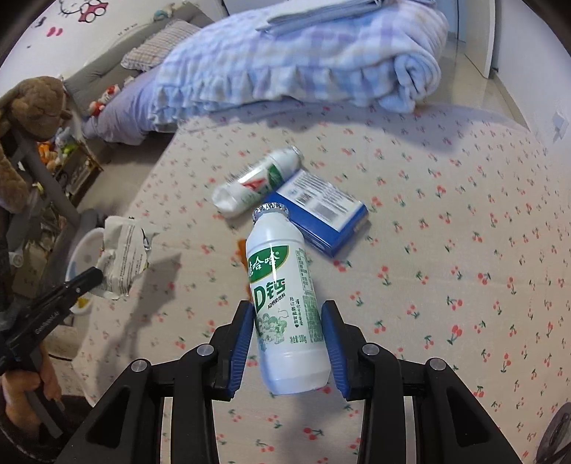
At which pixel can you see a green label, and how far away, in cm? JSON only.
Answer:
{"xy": [283, 303], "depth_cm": 10.9}

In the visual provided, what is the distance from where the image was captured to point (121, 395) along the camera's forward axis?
0.044 m

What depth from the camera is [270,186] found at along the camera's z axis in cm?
25.6

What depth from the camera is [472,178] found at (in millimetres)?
213

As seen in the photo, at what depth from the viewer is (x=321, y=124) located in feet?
1.055

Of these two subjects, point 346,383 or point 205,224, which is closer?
point 346,383

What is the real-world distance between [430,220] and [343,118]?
0.687ft

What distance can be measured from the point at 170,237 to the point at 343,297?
232 mm

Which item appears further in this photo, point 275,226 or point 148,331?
point 148,331

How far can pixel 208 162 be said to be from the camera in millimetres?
341

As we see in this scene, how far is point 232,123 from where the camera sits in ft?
1.256

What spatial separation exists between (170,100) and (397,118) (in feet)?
1.608

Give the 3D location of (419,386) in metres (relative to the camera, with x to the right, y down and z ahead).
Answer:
(0.048, 0.053, 0.056)

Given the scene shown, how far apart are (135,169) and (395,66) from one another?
132.5 centimetres

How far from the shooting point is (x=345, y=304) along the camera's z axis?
0.619 ft

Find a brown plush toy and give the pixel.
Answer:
(24, 118)

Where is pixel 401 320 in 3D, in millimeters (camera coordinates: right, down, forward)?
(100, 74, 168)

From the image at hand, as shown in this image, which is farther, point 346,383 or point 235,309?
point 235,309

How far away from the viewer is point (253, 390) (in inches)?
6.56
